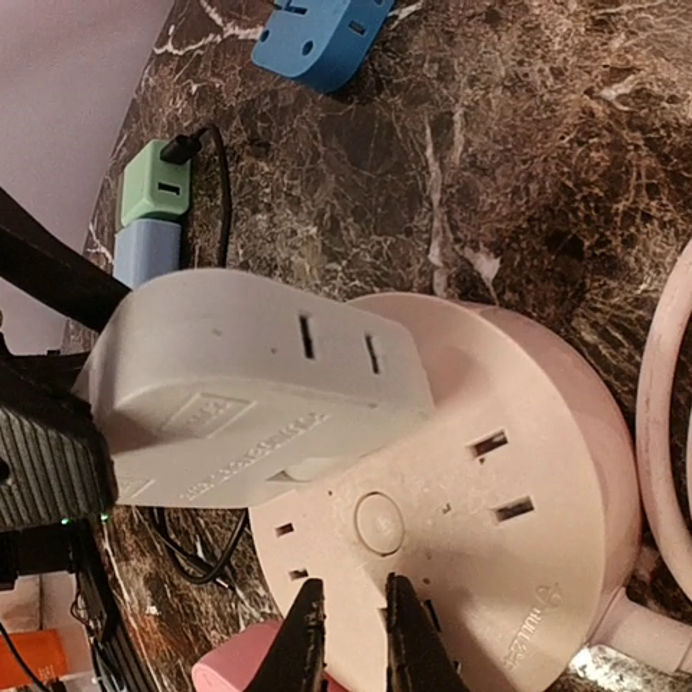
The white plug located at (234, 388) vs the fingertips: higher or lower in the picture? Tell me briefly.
The white plug located at (234, 388) is higher in the picture.

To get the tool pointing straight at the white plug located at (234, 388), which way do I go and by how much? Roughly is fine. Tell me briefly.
Shift 2 cm left and 5 cm up.

